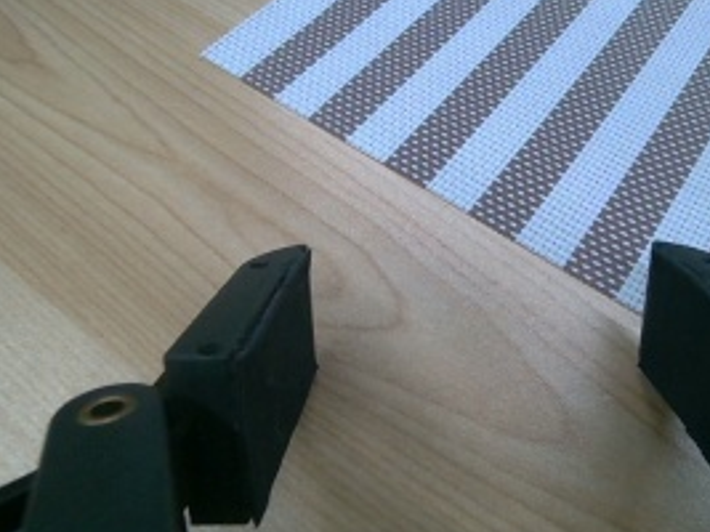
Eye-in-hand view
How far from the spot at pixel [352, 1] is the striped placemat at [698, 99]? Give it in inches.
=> 3.7
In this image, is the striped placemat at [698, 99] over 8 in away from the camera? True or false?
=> False.
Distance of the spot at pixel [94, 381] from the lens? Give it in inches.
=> 4.5
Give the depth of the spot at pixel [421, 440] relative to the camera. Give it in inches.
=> 4.0
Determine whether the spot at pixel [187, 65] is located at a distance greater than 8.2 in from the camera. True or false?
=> False.
